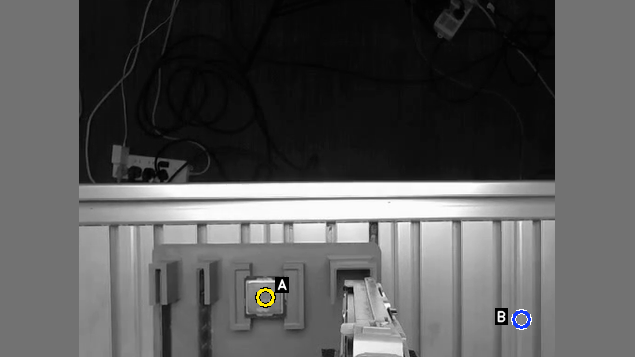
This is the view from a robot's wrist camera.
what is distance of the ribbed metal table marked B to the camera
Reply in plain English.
The depth is 35.6 cm.

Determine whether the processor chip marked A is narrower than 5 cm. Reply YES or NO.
YES.

